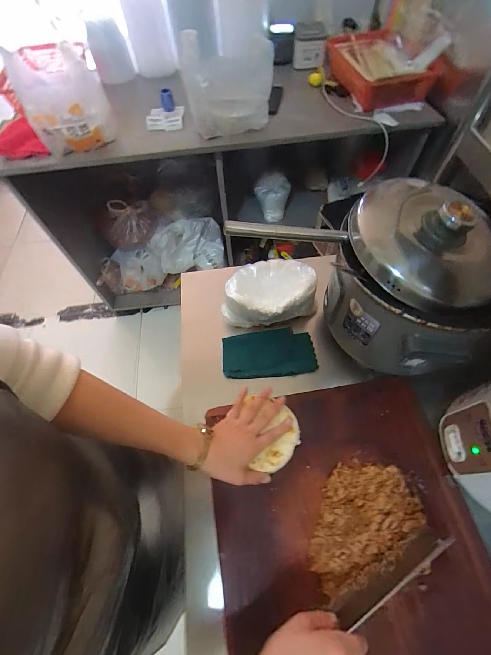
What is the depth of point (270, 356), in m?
0.600
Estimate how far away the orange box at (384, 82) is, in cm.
96.7
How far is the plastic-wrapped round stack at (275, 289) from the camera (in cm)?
61.4
